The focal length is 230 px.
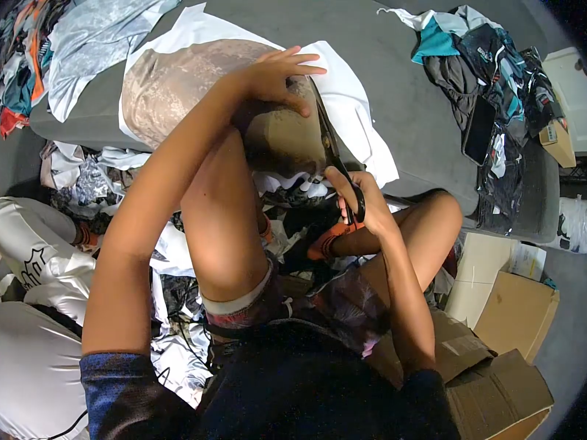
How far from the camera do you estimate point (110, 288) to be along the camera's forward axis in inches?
5.66

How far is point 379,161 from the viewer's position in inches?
14.29

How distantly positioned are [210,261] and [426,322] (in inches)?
13.41

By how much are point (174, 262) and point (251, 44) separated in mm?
588

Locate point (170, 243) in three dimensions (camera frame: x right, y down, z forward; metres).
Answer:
(-0.344, 0.064, 0.565)

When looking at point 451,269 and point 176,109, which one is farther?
point 451,269

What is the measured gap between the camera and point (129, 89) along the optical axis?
26.8 centimetres

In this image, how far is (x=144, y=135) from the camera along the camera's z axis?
1.061ft

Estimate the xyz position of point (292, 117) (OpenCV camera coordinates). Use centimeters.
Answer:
(0.1, -16.0, 32.6)

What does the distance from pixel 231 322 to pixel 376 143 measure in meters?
0.382

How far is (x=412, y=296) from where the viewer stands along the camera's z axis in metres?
0.289

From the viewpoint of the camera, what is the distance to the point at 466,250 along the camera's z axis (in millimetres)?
919

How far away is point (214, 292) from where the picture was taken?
311mm

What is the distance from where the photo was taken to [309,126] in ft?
1.087

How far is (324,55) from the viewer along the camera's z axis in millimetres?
329

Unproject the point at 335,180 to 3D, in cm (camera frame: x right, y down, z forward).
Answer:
(5.5, -5.2, 28.9)

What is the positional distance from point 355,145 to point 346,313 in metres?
0.314

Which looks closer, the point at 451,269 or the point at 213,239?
the point at 213,239

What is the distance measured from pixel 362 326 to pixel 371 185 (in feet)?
0.916

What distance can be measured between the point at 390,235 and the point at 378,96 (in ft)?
0.839
